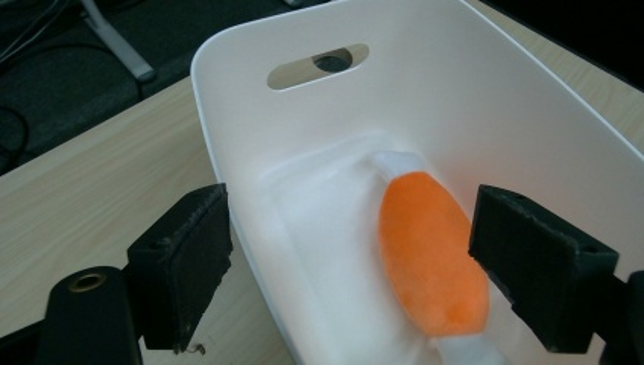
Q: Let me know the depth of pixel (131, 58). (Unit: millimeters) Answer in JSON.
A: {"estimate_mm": 1273}
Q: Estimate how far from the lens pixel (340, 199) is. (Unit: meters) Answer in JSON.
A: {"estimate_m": 0.303}
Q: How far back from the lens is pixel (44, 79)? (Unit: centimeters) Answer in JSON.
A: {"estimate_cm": 124.7}
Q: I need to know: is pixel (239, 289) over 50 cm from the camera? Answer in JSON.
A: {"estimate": false}
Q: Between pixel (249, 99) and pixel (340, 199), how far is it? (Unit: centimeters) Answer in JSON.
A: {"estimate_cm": 12.1}
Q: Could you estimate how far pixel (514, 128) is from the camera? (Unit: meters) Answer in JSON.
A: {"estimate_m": 0.224}
